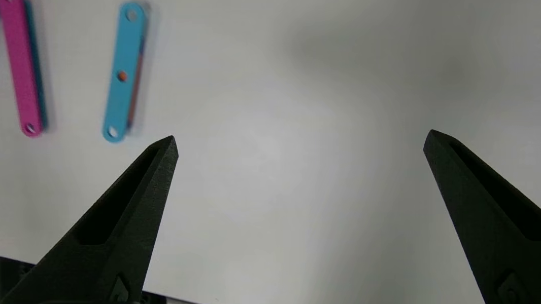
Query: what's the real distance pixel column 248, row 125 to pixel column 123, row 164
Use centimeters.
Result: 12.9 cm
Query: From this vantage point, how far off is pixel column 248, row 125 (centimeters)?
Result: 28.8 cm
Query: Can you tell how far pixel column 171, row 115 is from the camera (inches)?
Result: 11.7 in
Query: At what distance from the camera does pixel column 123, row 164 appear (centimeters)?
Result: 31.6 cm
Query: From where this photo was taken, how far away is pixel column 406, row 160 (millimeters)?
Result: 275 mm
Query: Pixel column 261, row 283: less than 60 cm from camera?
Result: Yes
